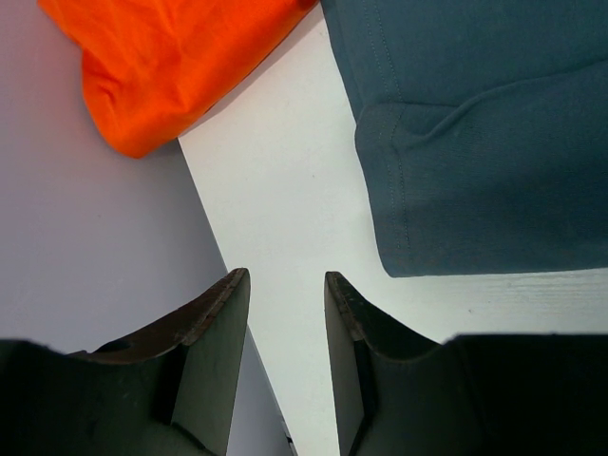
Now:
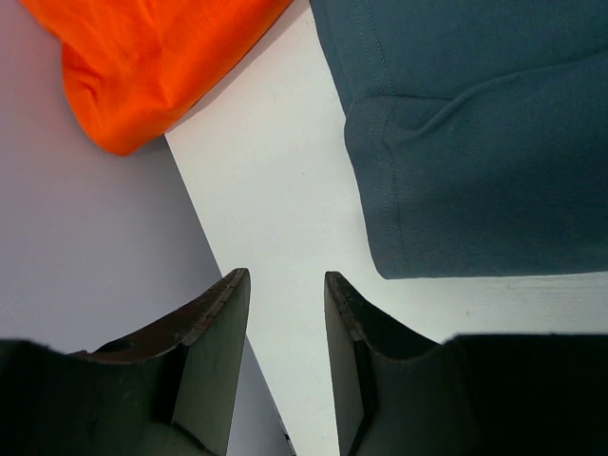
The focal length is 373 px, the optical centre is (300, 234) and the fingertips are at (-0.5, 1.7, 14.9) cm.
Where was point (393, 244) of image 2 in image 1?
[400, 243]
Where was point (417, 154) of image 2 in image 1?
[424, 157]
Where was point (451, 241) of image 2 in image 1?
[455, 240]
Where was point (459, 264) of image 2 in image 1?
[462, 262]
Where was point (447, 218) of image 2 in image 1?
[452, 219]
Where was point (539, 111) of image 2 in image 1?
[538, 118]
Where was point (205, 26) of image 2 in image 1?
[224, 34]
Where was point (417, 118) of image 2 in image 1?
[424, 123]
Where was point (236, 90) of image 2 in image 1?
[249, 96]
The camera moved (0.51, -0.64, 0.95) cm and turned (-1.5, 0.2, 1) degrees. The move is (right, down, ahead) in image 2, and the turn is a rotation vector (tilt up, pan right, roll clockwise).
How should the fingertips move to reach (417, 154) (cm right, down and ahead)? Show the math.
In image 1: (424, 157)
Lens distortion: small
With the camera's turn undone = (424, 157) rotated by (1.5, -0.2, -1) degrees = (422, 145)
Disparity in y = 145 − 154 = -9 px, too small to triangulate
Estimated depth ≈ 17.4 cm
Right of the camera = (x − centre x) × depth ÷ focal length = (417 − 300) × 17.4 ÷ 373 = 5.5 cm
Down from the camera = (y − centre y) × depth ÷ focal length = (154 − 234) × 17.4 ÷ 373 = -3.7 cm
From the fingertips = (right, down, depth) − fingertips = (5.5, -3.7, 17.4) − (-0.5, 1.7, 14.9) = (6.0, -5.4, 2.5) cm
Would the fingertips close on that exact spot? no
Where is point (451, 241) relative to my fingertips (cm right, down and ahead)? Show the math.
In image 1: (455, 240)
Lens distortion: small
With the camera's turn undone = (455, 240) rotated by (1.5, -0.2, -1) degrees = (453, 228)
Disparity in y = 228 − 241 = -13 px
Pixels from centre = 228 − 234 = -6 px
Depth = (focal length × move down − pixels from centre × move ahead) ÷ disparity = (373 × (-0.64) − (-6) × 0.95) ÷ (-13) = (-238.72 − (-5.7)) ÷ (-13) = -233.02 ÷ (-13) = 17.9 cm
Right of the camera = (x − centre x) × depth ÷ focal length = (451 − 300) × 17.9 ÷ 373 = 7.2 cm
Down from the camera = (y − centre y) × depth ÷ focal length = (241 − 234) × 17.9 ÷ 373 = 0.3 cm
From the fingertips = (right, down, depth) − fingertips = (7.2, 0.3, 17.9) − (-0.5, 1.7, 14.9) = (7.7, -1.4, 3.0) cm
Would the fingertips close on that exact spot? no
